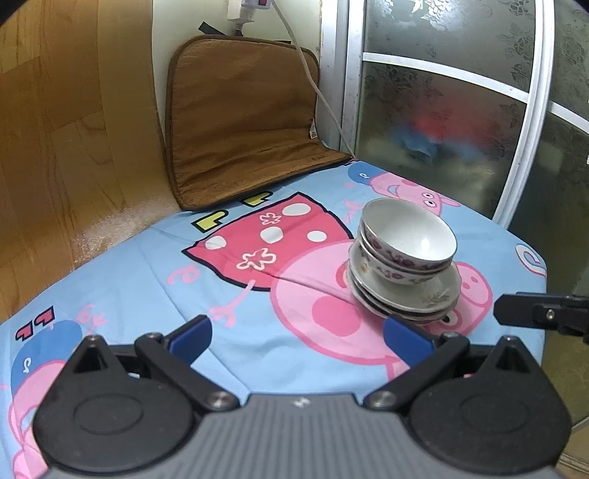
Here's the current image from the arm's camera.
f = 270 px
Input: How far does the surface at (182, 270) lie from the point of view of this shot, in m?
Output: roughly 0.297 m
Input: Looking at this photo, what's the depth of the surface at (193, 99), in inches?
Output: roughly 14.9 in
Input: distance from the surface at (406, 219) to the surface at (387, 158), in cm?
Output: roughly 47.5 cm
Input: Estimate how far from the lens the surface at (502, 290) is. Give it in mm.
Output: roughly 280 mm
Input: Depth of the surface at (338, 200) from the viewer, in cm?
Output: roughly 41.8 cm
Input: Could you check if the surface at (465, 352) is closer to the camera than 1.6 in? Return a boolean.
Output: false
